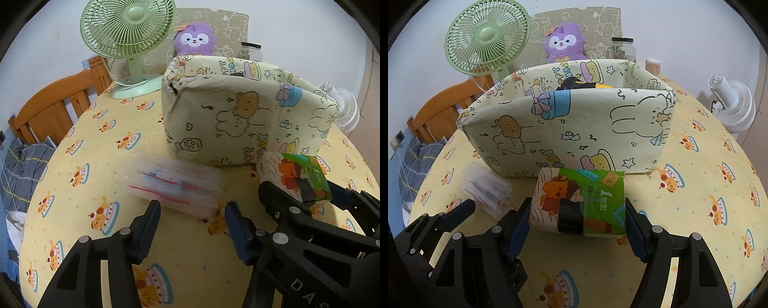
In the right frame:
Does the purple plush toy at (565, 43) appear deeper in the image than the tissue pack at (581, 204)? True or false? True.
The spot at pixel (662, 218) is how far from the camera, in mm? Measured from the camera, the spot at pixel (662, 218) is 117 millimetres away.
Can you tell how far the fabric storage box at (573, 133) is from the camera, in mm? The distance from the camera to the fabric storage box at (573, 133) comes out to 113 millimetres.
What is the direct line distance between the tissue pack at (581, 204) and the purple plush toy at (565, 43), in mm? Straight-line distance, the tissue pack at (581, 204) to the purple plush toy at (565, 43): 479 millimetres.
Please report the distance between the lens and the spot at pixel (518, 151). [mm] The range from the camera to the spot at pixel (518, 151) is 129 millimetres.
